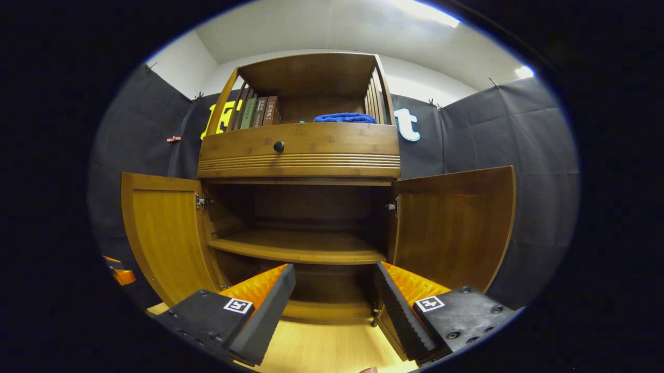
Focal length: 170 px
What's the range from the camera to the surface at <264, 117>? -> Approximately 60.2 cm
Is the surface at <462, 250> in front of the surface at <306, 230>, as seen from the camera? (yes/no) -> Yes
Is it the surface at <340, 229> or the surface at <411, 281> that's farther from the camera? -> The surface at <340, 229>
Not the pixel distance, the real one: how far is the surface at <306, 230> from the surface at <371, 233>? -> Approximately 29.9 cm
Checking: how far is the surface at <320, 284> from my camera right now? -> Approximately 69.6 cm
So how far is the surface at <320, 284> from the surface at <264, 117>? -> Approximately 91.2 cm
Judging from the image, how far is the surface at <411, 281> from the surface at <340, 229>? -> Approximately 73.8 cm
Need depth of the surface at <371, 233> from the camera. -> Approximately 70.5 cm
